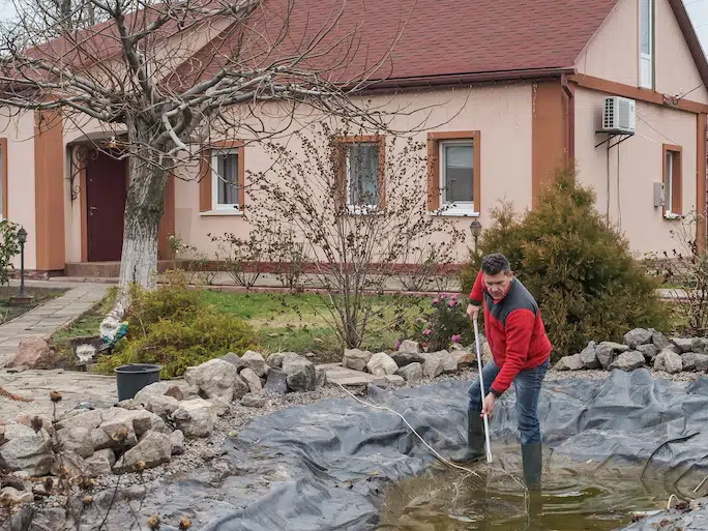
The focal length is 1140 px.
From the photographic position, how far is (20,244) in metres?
19.4

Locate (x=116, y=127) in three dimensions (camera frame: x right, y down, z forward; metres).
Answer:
(-3.88, -2.25, 19.66)

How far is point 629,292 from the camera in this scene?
10.5 metres

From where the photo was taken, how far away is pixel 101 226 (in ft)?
77.4

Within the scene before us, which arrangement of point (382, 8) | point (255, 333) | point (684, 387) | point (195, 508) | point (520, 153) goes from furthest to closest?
point (382, 8) → point (520, 153) → point (255, 333) → point (684, 387) → point (195, 508)

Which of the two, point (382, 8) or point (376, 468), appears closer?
point (376, 468)

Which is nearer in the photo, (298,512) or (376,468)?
(298,512)

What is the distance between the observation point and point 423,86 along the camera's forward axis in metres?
19.5

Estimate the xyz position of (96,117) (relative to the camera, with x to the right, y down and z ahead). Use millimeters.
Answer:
(-2496, -1437, 11712)

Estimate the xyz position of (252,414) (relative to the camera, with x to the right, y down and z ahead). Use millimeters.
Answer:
(-693, 1022, 7900)

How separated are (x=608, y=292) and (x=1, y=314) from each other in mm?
8609

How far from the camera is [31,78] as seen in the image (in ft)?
39.8

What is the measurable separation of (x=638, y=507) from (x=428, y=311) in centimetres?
557

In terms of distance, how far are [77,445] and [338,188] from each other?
5.33 meters

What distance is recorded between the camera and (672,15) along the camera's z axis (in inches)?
852

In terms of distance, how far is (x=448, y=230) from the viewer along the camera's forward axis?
18391mm

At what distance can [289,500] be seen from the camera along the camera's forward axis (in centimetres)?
614

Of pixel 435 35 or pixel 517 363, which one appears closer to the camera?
pixel 517 363

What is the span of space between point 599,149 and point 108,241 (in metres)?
10.1

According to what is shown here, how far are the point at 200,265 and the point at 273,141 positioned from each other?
2661 mm

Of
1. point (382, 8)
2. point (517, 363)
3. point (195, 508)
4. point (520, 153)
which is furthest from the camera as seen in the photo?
point (382, 8)

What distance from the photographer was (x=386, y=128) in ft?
37.8

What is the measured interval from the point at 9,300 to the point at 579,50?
9.54 metres
